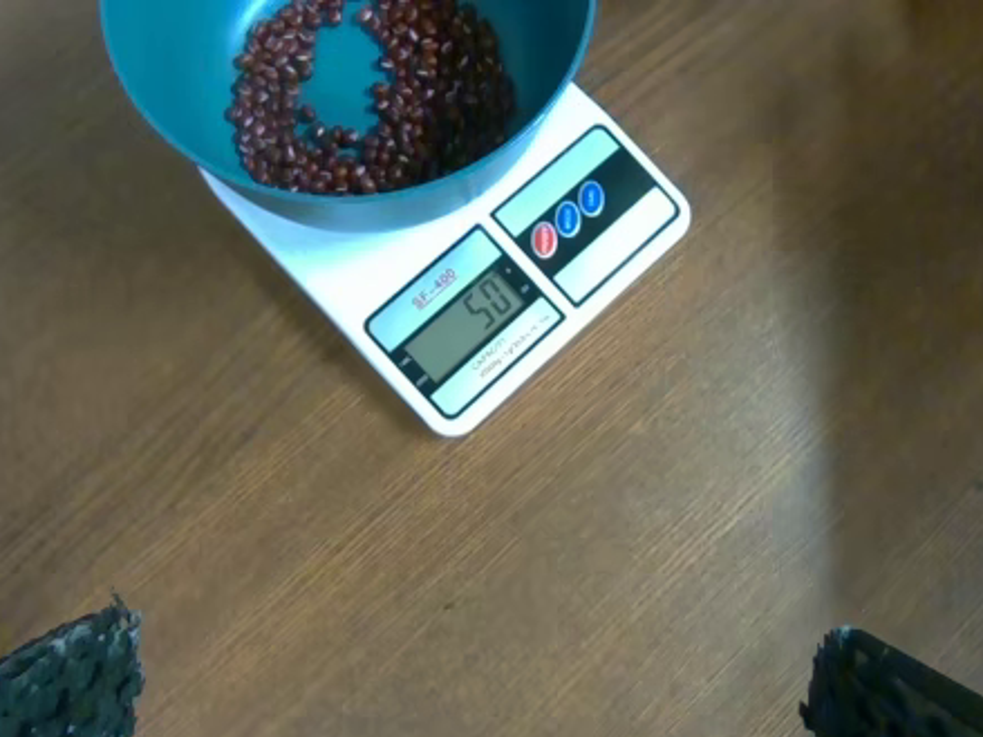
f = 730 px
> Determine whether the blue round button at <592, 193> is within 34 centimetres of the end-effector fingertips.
yes
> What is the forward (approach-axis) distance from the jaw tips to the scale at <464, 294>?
23.0 centimetres
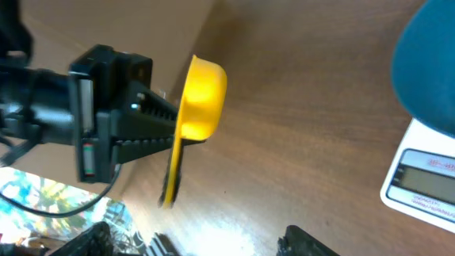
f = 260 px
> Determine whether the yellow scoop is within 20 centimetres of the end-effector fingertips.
yes
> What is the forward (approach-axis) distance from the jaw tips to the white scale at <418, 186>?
13.6 centimetres
